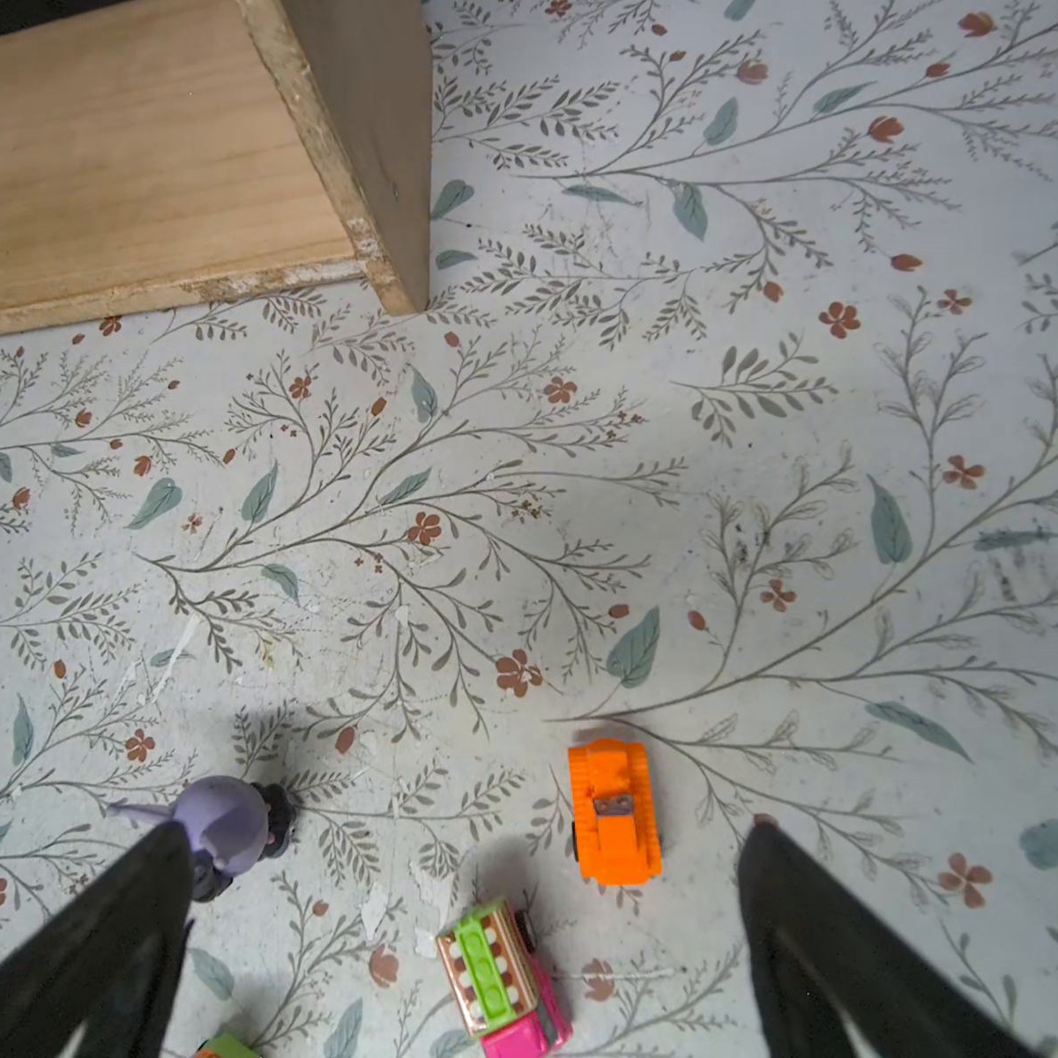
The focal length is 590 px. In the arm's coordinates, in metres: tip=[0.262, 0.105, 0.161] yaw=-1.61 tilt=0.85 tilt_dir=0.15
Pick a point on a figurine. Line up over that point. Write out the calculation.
Figurine: at (235, 817)
Going straight down, the gripper lands at: (543, 791)
Gap right in the image ≈ -0.106 m
Gap up in the image ≈ -0.006 m
Image right, in the arm's axes = (cos(yaw), sin(yaw)) = (cos(-1.61), sin(-1.61)) = (-0.039, -0.999)
Image up, in the arm's axes = (-sin(yaw), cos(yaw)) = (0.999, -0.039)
Move = gap right * image right + gap up * image up = -0.106 * (-0.039, -0.999) + (-0.006) * (0.999, -0.039) = (-0.002, 0.106) m
Goal = tip + move = (0.262, 0.105) + (-0.002, 0.106) = (0.260, 0.211) m
Length of the move = sqrt((-0.002)^2 + 0.106^2) = 0.106 m
Lined up before moving (within 0.02 m)? 0.106 >= 0.02, so no
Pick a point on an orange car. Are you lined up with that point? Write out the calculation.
Orange car: at (617, 846)
Going straight down, the gripper lands at: (543, 791)
Gap right in the image ≈ 0.027 m
Gap up in the image ≈ -0.014 m
Image right, in the arm's axes = (cos(yaw), sin(yaw)) = (cos(-1.61), sin(-1.61)) = (-0.039, -0.999)
Image up, in the arm's axes = (-sin(yaw), cos(yaw)) = (0.999, -0.039)
Move = gap right * image right + gap up * image up = 0.027 * (-0.039, -0.999) + (-0.014) * (0.999, -0.039) = (-0.015, -0.026) m
Goal = tip + move = (0.262, 0.105) + (-0.015, -0.026) = (0.247, 0.079) m
Length of the move = sqrt((-0.015)^2 + (-0.026)^2) = 0.030 m
Lined up (within 0.02 m)? 0.030 >= 0.02, so no
